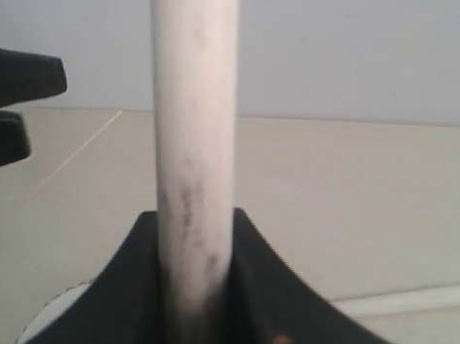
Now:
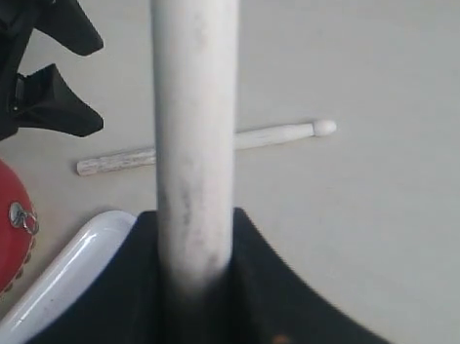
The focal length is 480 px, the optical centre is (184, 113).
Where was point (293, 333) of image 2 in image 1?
on the gripper
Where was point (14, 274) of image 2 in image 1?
out of view
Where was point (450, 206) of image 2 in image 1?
out of view
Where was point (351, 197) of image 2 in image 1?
out of view
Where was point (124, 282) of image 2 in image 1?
on the gripper
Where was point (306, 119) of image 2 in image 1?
out of view
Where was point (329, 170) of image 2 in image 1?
out of view
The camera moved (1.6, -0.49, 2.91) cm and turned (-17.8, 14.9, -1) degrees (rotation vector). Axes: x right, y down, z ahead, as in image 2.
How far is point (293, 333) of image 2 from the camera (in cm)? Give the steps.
Same point in image 1: it moves with the camera, so can't triangulate
Depth ≈ 6.7 cm
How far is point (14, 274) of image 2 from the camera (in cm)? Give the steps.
Same point in image 1: out of view, so can't triangulate
Depth ≈ 37.5 cm
